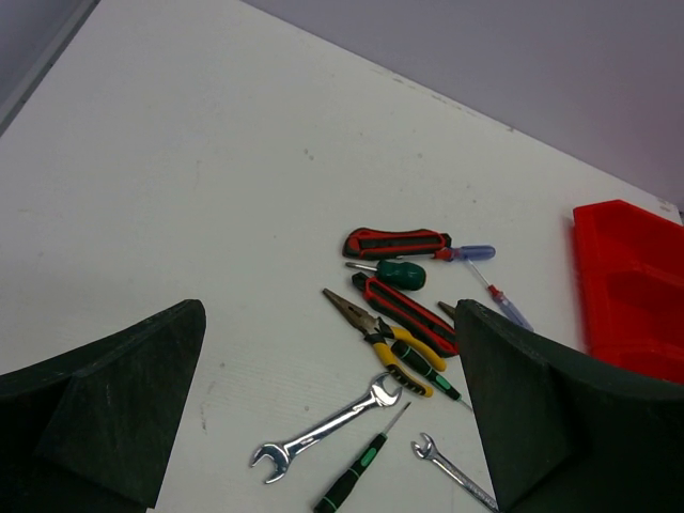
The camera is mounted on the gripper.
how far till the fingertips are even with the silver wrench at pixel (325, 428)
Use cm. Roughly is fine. 5 cm
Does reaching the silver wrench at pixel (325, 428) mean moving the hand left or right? left
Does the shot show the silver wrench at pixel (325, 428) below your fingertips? yes
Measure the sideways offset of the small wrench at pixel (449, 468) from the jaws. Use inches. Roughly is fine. right: 5 in
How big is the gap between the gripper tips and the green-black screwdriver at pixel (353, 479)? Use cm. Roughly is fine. 30 cm
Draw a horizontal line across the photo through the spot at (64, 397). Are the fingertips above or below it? above
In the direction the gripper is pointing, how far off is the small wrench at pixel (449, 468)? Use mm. 26 mm
